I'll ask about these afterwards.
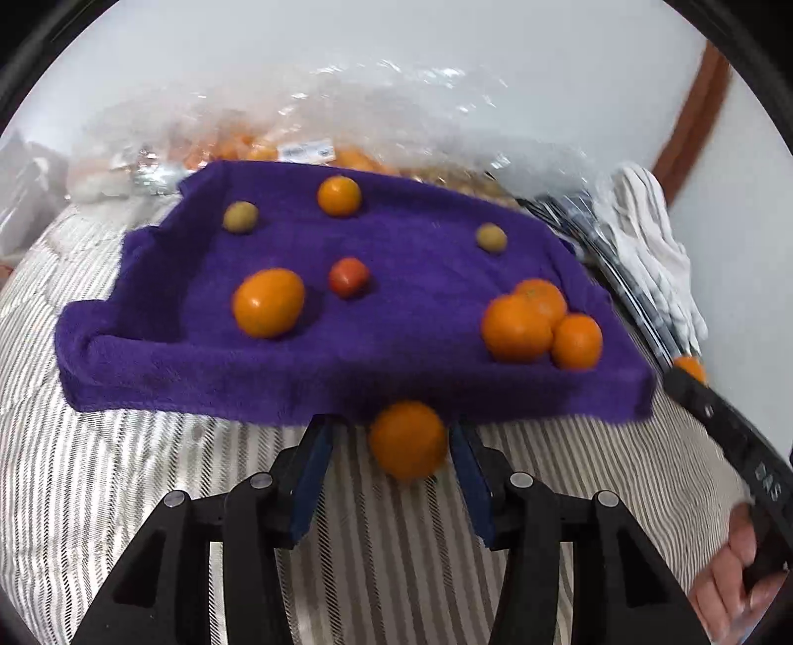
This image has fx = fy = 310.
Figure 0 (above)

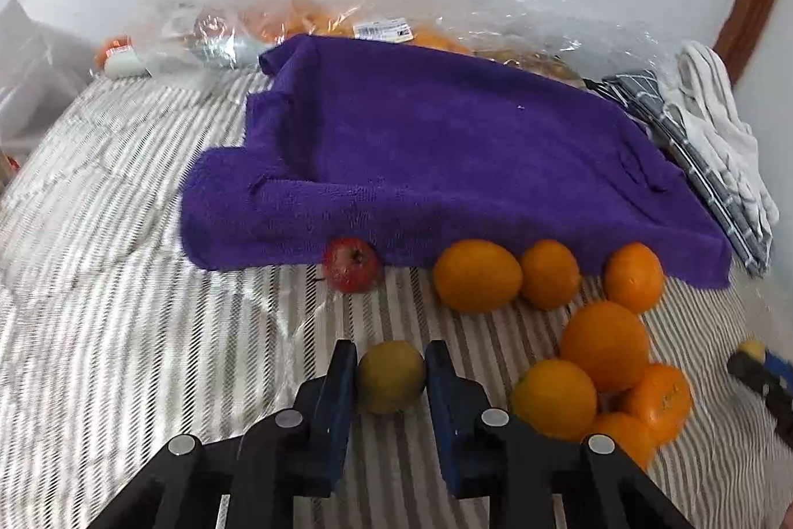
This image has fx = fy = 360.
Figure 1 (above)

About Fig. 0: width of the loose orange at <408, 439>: 3.0 cm
